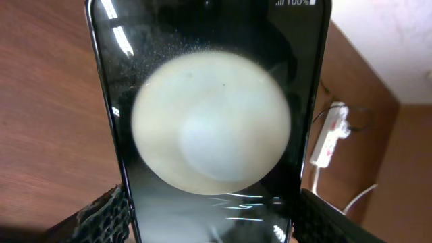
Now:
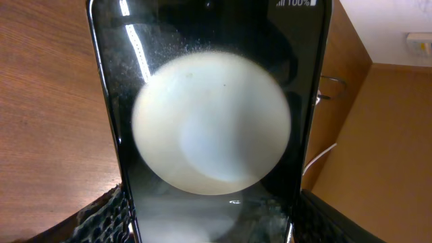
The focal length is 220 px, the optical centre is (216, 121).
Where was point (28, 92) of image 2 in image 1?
hidden
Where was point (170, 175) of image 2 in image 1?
moved
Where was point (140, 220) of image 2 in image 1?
moved
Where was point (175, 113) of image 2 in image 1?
moved
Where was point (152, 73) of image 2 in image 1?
moved
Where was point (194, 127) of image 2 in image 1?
moved
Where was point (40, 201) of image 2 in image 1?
hidden
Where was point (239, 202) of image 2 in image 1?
moved
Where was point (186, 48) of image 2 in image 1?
moved
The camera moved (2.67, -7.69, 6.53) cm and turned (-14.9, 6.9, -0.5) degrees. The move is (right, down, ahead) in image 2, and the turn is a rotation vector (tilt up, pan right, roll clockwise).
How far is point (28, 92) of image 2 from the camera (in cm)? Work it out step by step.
Match in image 1: hidden, so can't triangulate
Depth ≈ 28.9 cm
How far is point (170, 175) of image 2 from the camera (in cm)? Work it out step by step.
Match in image 1: it moved, so can't triangulate
Depth ≈ 8.7 cm
